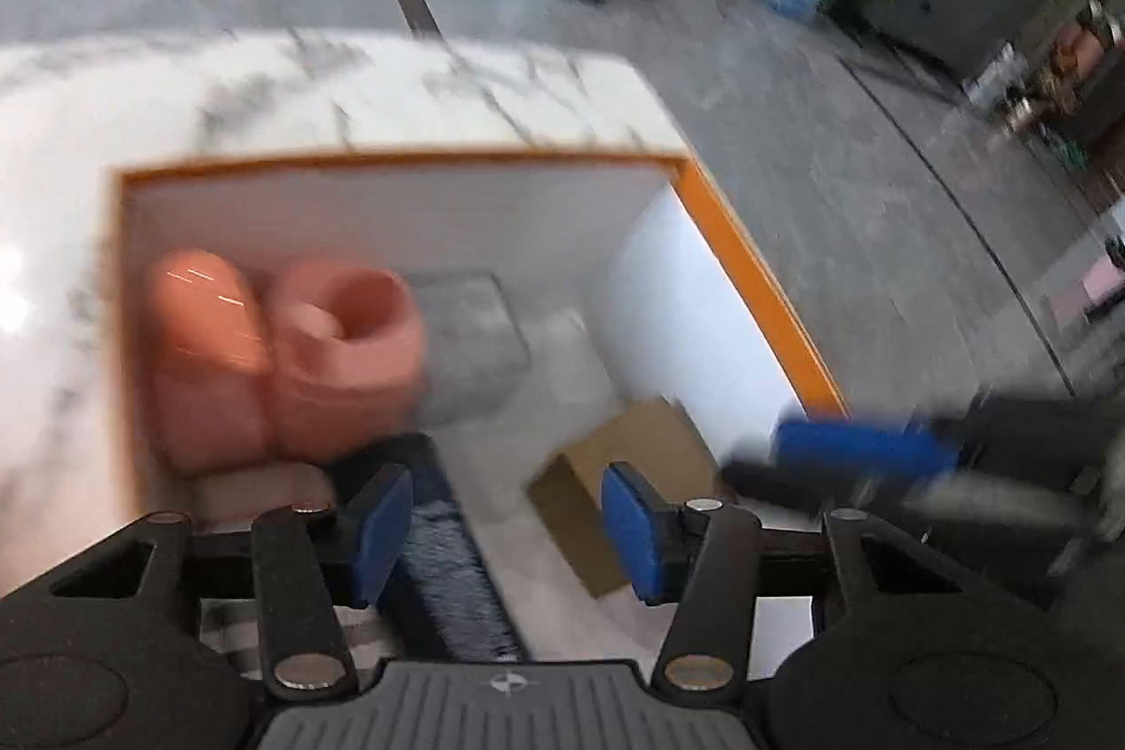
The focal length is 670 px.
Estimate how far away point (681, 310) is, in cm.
27.6
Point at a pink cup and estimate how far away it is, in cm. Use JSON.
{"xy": [349, 350], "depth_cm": 20.8}
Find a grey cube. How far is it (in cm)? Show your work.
Location: (469, 332)
Edges: (469, 273), (474, 417)
Apparent span = √((474 - 469)² + (417 - 273)²) = 144 px
True span ≈ 6.1 cm
Depth = focal length × true span / apparent span = 670 × 6.1 / 144 = 28.4 cm
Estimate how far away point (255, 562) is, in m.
0.08
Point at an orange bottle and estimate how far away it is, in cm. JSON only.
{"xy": [207, 341], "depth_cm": 16.3}
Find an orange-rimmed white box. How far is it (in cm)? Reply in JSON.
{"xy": [762, 279], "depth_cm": 23.2}
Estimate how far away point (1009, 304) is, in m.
1.54
